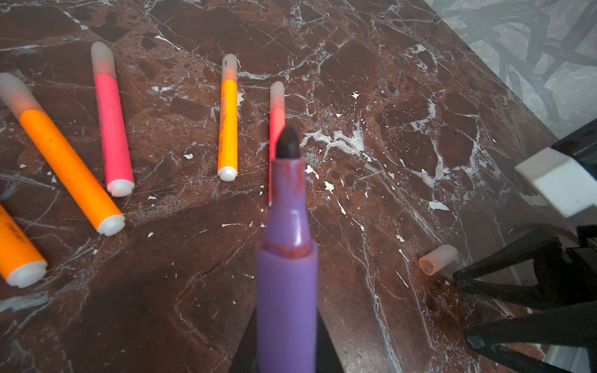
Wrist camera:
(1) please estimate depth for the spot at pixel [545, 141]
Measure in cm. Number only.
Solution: 44.0
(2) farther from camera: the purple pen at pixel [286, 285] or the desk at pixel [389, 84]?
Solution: desk
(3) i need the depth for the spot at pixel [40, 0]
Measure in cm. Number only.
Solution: 20.6
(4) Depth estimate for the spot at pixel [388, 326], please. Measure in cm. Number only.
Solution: 18.8
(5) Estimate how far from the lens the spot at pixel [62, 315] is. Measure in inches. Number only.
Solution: 4.9
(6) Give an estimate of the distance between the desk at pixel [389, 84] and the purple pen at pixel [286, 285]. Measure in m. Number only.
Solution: 0.360
